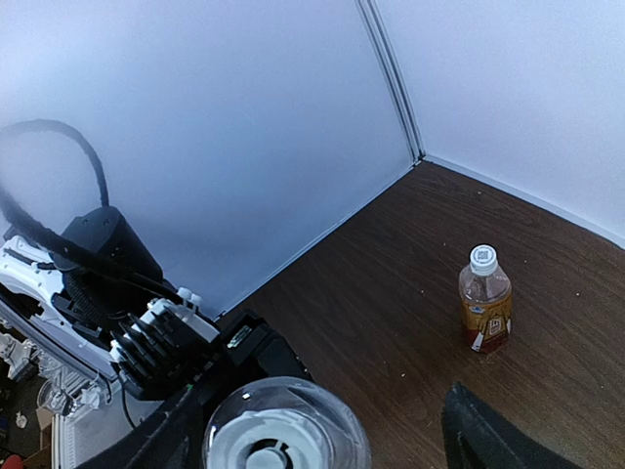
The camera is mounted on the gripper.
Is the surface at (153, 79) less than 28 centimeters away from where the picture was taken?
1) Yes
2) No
2
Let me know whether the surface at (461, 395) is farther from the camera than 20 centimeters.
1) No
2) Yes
1
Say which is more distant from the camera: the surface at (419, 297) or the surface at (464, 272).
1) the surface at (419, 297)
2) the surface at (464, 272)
1
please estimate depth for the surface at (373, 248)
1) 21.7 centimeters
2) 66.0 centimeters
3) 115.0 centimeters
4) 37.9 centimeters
2
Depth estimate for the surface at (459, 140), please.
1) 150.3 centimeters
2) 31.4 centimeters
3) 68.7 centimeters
3
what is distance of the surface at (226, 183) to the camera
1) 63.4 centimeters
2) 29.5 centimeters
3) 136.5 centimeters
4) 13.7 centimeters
1
